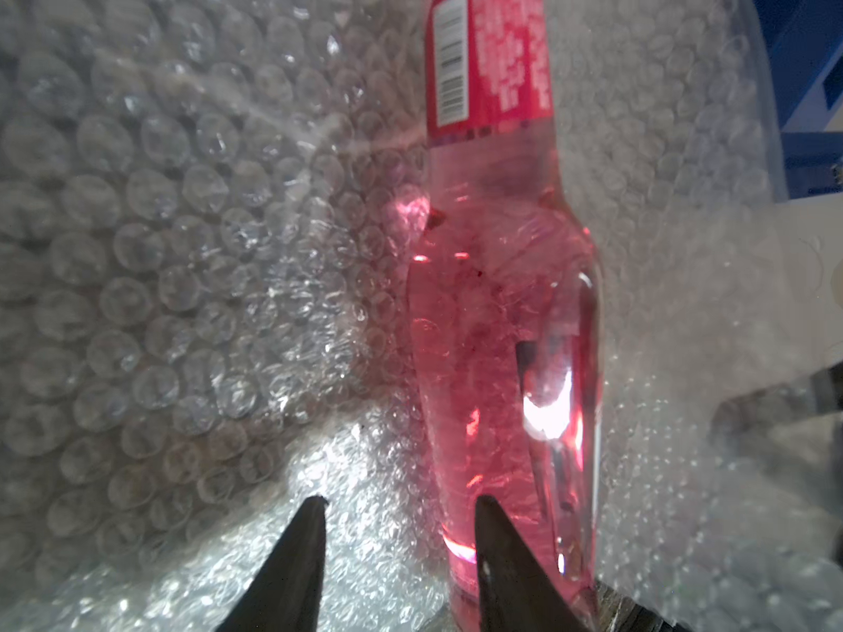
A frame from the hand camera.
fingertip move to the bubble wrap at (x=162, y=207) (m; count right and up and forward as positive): -0.052, +0.073, +0.018
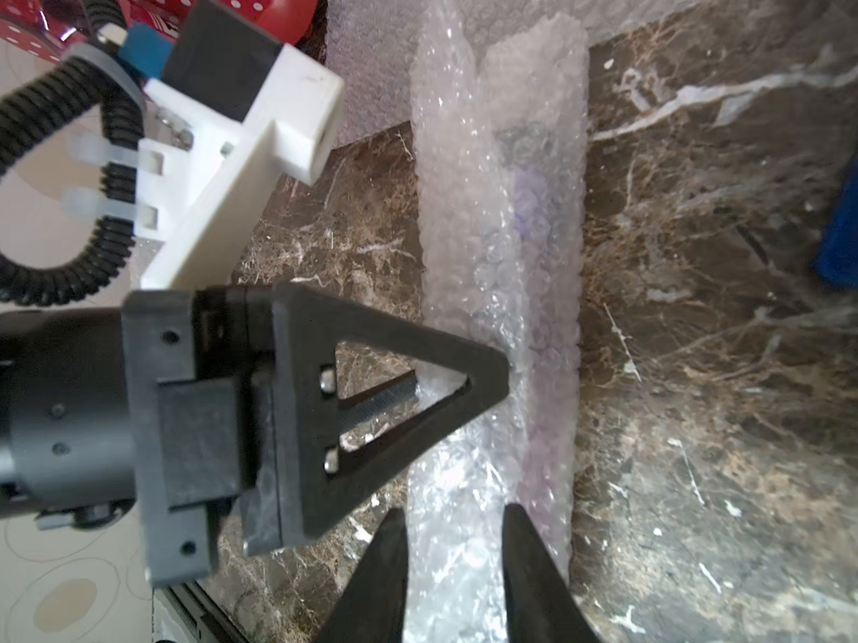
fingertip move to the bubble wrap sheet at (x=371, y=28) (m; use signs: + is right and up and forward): -0.062, +0.147, +0.257
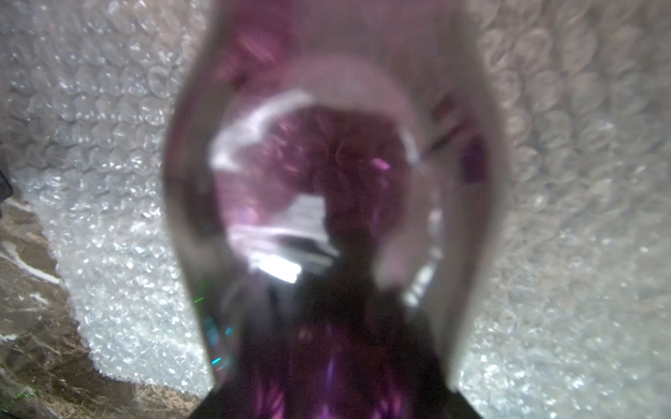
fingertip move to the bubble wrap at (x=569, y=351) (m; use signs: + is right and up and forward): +0.093, -0.001, -0.002
